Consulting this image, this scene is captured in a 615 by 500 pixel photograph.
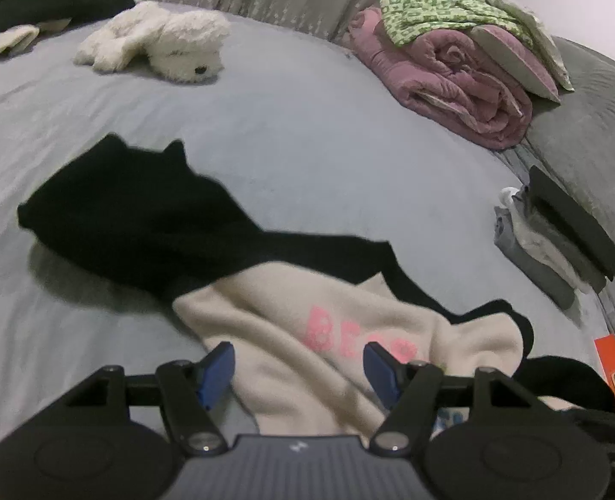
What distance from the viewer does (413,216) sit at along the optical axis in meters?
0.39

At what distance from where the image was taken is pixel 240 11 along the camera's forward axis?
1750 millimetres

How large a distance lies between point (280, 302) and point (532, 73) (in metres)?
1.09

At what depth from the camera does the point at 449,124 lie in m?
0.86

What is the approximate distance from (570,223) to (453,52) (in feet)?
2.15

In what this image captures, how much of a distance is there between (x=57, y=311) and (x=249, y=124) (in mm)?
321

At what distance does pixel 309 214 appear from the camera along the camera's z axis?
0.999ft

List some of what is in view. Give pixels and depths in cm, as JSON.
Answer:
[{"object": "rolled pink quilt", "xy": [450, 82], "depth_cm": 79.2}, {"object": "grey bed sheet", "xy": [301, 141], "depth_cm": 40.4}, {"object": "white plush toy", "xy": [164, 43], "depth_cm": 36.8}]

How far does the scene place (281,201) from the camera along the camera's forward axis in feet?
0.99

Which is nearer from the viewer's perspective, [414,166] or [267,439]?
[267,439]

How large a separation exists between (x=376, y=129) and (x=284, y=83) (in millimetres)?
197

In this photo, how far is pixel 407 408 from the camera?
7.3 centimetres

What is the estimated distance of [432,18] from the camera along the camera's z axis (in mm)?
737

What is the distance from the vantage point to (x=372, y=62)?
992mm

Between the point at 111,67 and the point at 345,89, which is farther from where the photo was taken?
the point at 345,89

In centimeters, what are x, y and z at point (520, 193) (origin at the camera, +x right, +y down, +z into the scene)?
(37.0, -10.4, 46.0)

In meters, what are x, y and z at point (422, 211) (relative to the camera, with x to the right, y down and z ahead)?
(0.155, -0.053, 0.410)

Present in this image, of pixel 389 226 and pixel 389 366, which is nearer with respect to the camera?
pixel 389 366
